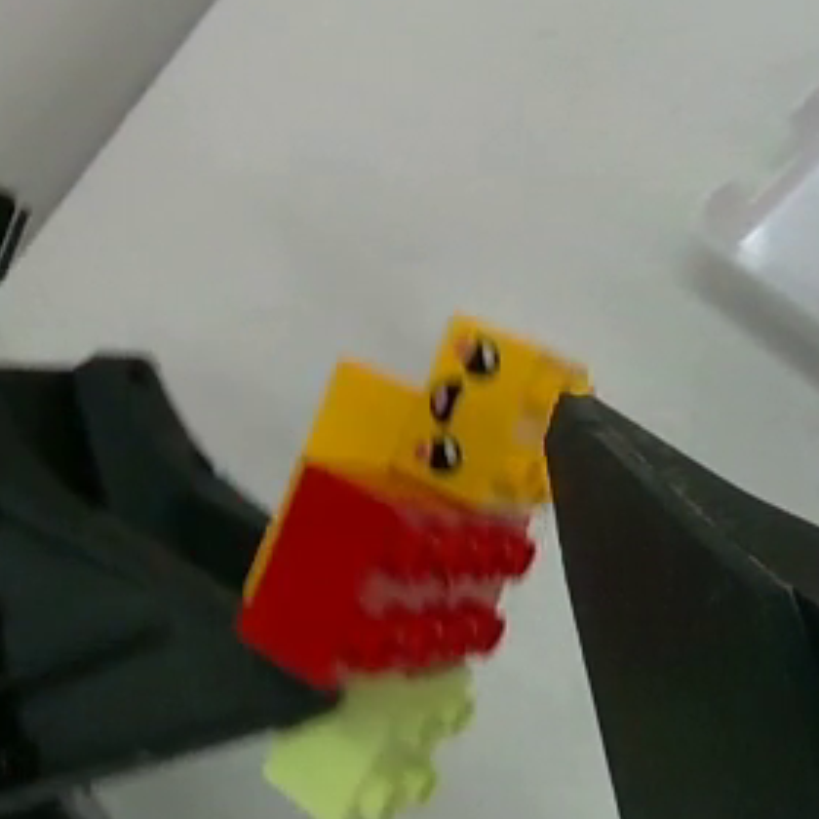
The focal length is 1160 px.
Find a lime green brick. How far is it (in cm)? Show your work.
Pixel: (358, 764)
Edge pixels: (300, 805), (469, 685)
Size in pixels = √((469 - 300)² + (805 - 685)²) = 207 px
Actual size ≈ 3.8 cm
Distance from the camera = focal length · actual size / size in pixels = 1160 · 3.8 / 207 = 21.3 cm
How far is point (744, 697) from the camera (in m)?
0.08
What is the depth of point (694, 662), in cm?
9.5
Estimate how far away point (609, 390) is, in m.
0.44
